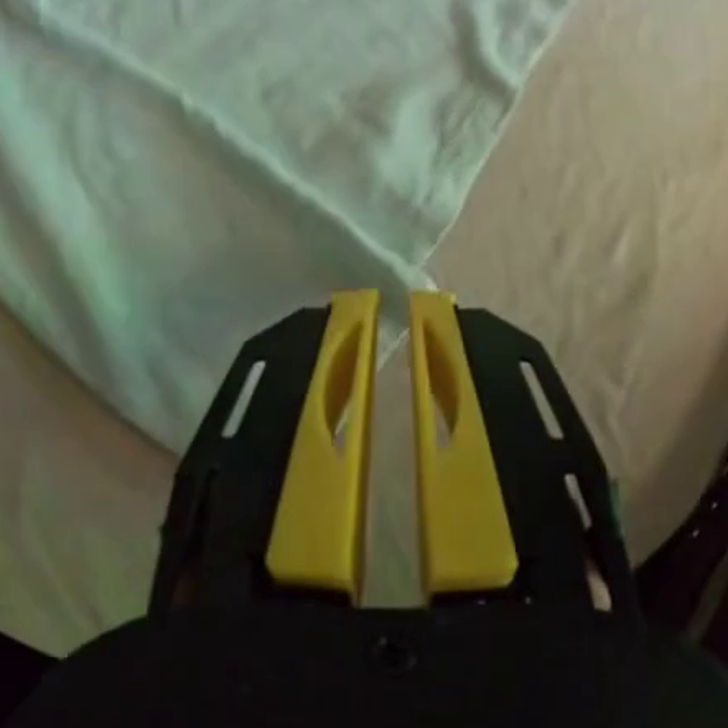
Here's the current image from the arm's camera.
Work out how far the point at (496, 275) is from the camera's viewpoint. No need to be exact. -> 200 millimetres
How far do you reckon the point at (66, 583) is from the point at (471, 127)? No need to be exact. -> 286 millimetres
What's the camera depth reading for the point at (409, 241)? No need to be exact. -> 193 millimetres
What distance is there between the point at (409, 241) and the point at (478, 231)? No need to be exact. -> 33 millimetres
